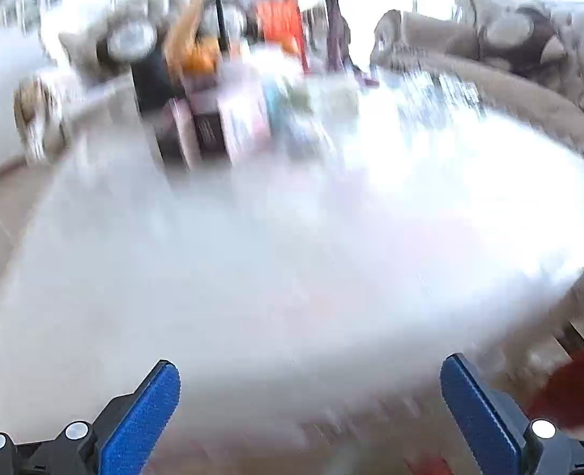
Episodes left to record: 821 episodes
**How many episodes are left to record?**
821 episodes

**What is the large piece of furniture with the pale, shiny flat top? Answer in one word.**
Table

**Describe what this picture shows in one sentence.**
A blurry view over a pale, shiny tabletop with assorted items at its far end, grey-beige cushioned seating behind it, and two blue gripper fingertips at the bottom edge.

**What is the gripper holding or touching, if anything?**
Nothing

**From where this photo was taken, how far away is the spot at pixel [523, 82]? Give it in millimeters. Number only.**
911

